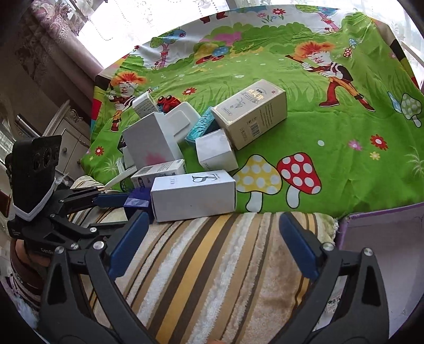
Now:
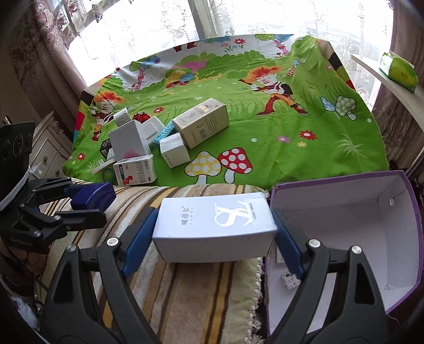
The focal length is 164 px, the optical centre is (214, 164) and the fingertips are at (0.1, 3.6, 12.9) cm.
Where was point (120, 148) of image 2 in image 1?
[139, 151]
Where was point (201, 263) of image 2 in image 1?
out of view
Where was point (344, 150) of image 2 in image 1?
[412, 168]
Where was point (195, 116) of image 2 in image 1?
[246, 106]
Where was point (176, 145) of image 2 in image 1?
[221, 151]
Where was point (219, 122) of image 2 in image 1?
[276, 114]
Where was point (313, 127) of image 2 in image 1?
[382, 130]
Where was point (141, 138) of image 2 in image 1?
[166, 138]
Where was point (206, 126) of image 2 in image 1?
[260, 120]
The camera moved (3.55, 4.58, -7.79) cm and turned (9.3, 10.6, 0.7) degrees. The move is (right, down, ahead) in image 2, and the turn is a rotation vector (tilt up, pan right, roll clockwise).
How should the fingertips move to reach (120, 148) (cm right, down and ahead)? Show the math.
Match in image 1: (139, 151)
Lens distortion: significant, but it mostly cancels in the depth
Without the rotation = (139, 151) rotated by (-9.3, -10.6, -0.7) degrees = (98, 179)
Disparity in y = 179 - 148 = 31 px
Pixels from centre = 179 - 164 = 15 px
Depth = (focal length × move down - pixels from centre × move ahead) / disparity = (164 × 4.58 - 15 × (-7.79)) / 31 = (751.12 - (-116.85)) / 31 = 867.97 / 31 = 28.0 cm
Right of the camera ≈ -18.5 cm
Down from the camera ≈ -3.1 cm
Offset = (right, down, depth) - fingertips = (-18.5, -3.1, 28.0) - (0.1, 3.6, 12.9) = (-18.6, -6.7, 15.1) cm
Between the fingers? no
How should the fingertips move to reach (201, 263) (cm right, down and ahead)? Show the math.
Match in image 1: out of view, so can't triangulate
Depth by eye ≈ 11.5 cm
Right of the camera ≈ -1.0 cm
Down from the camera ≈ 8.1 cm
Offset = (right, down, depth) - fingertips = (-1.0, 8.1, 11.5) - (0.1, 3.6, 12.9) = (-1.1, 4.5, -1.4) cm
Between the fingers? no
